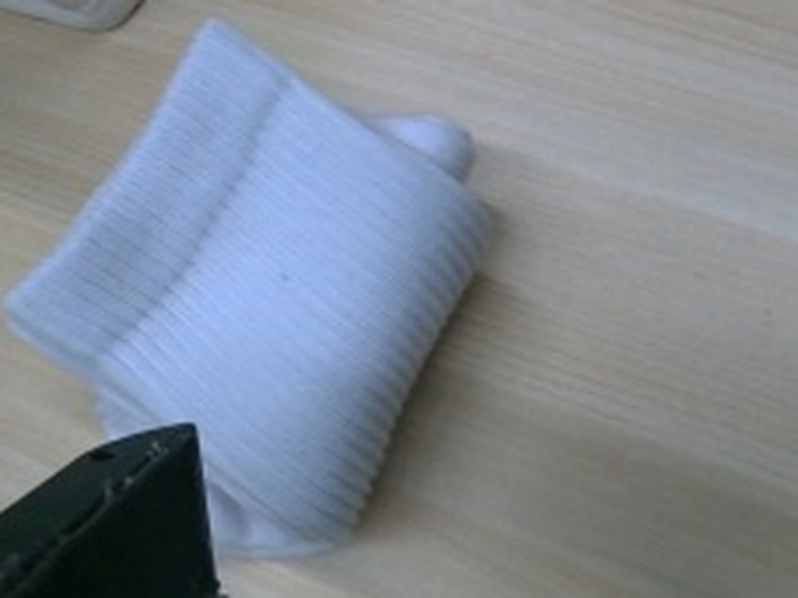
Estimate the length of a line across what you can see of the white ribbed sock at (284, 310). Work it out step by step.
Physical size ≈ 7.2 cm
Opposite edges: (82, 215), (415, 372)
Size in the image = sqrt((415 - 82)^2 + (372 - 215)^2) = 368 px
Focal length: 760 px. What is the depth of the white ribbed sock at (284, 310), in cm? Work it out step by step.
Depth = focal length * physical size / size in the image = 760 * 7.2 / 368 = 14.9 cm
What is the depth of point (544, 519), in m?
0.160
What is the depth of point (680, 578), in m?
0.153
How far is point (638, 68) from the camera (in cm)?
17.4
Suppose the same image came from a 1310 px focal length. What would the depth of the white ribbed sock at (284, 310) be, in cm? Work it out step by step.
Depth = focal length * physical size / size in the image = 1310 * 7.2 / 368 = 25.6 cm
